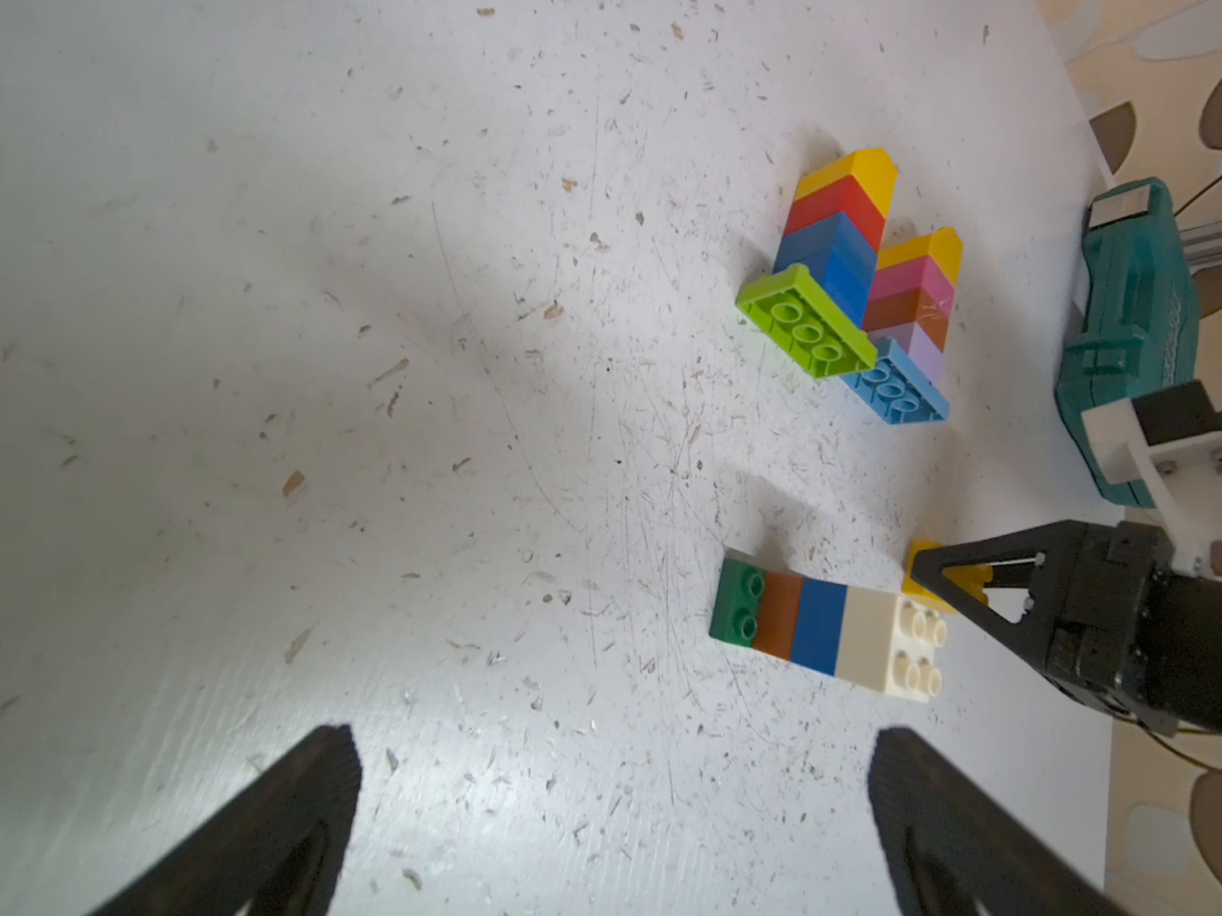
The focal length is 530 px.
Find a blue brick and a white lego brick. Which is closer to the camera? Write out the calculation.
Blue brick: at (821, 605), depth: about 20.2 cm
White lego brick: at (890, 628), depth: about 18.0 cm
Comparison: 18.0 < 20.2
Answer: white lego brick
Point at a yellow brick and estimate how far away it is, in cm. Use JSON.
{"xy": [868, 164], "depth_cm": 24.4}
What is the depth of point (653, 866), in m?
0.202
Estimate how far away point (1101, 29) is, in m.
0.491
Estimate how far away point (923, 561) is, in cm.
30.5
